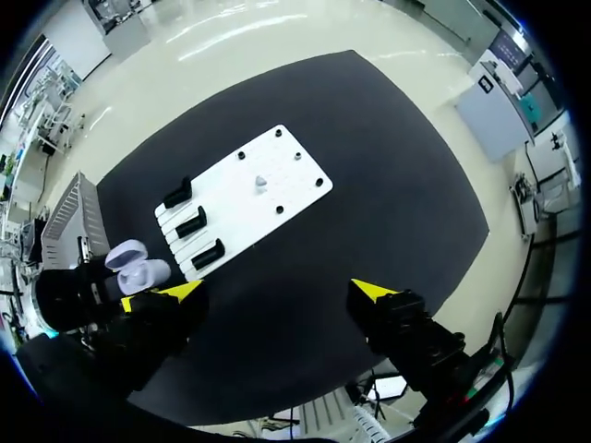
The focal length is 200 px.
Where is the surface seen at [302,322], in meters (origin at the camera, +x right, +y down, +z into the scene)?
(0.028, 0.171, 0.278)

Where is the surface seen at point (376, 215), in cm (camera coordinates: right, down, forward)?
(16.0, 0.0, 31.6)

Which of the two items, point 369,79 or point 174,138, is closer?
point 174,138

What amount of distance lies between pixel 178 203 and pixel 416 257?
0.440m

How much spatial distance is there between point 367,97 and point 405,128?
0.386ft

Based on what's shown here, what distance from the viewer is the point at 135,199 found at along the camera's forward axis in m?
0.325

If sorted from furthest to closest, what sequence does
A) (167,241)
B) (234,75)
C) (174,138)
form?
(234,75)
(174,138)
(167,241)

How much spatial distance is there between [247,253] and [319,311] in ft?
0.488

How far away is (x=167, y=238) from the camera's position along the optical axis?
305 millimetres

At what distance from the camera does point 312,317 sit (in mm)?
280

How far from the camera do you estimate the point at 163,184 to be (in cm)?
33.2

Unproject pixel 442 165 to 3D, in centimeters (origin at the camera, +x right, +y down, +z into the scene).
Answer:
(37.4, -11.8, 33.9)

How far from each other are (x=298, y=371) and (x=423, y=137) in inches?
22.06

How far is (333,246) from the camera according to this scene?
305 millimetres

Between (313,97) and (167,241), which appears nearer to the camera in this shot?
(167,241)

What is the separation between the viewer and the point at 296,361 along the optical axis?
0.858 feet

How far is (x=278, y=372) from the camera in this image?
0.256 m

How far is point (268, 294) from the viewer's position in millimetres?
288

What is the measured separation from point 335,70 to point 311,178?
0.341 metres

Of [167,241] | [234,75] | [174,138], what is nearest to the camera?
[167,241]

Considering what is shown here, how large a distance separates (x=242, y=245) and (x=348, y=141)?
0.275 metres

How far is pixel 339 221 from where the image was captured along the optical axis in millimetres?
314

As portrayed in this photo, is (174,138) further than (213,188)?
Yes
